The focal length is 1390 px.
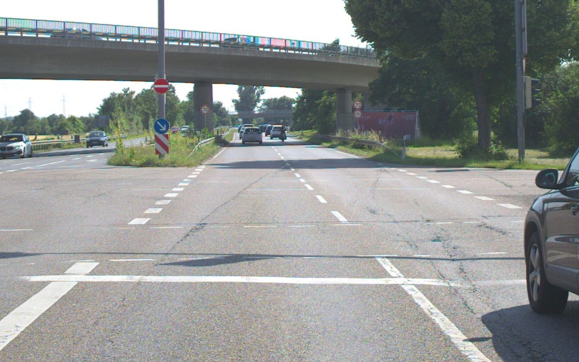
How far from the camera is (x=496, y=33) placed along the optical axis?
59.4 meters

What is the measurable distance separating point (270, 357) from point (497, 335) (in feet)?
6.64

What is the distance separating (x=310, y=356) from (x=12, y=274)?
5.65m

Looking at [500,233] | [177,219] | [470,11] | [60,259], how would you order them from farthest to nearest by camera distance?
[470,11]
[177,219]
[500,233]
[60,259]

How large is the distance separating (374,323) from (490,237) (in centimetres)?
851

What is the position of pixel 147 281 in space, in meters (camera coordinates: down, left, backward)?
(0.96, 1.36, -13.37)

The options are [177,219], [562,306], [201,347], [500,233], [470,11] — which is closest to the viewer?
[201,347]

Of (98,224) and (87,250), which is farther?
(98,224)

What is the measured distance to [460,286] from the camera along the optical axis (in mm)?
13435

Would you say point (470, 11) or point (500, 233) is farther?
point (470, 11)

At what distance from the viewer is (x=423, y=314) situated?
11348mm

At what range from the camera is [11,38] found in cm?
7869

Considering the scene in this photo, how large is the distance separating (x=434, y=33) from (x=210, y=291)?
52.3m

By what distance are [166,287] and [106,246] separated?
14.2 feet

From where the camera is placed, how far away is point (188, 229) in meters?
20.2

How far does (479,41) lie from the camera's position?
5928cm

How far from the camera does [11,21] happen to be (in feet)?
259

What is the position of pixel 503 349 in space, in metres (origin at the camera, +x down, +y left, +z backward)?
(1.14, -1.46, -9.60)

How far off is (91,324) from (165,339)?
2.61 feet

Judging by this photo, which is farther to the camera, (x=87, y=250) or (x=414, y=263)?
(x=87, y=250)

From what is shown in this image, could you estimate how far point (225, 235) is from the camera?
18.9 m

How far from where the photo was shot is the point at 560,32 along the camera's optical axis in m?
58.7

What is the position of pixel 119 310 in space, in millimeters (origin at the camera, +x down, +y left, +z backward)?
(1041, 1377, -11321)
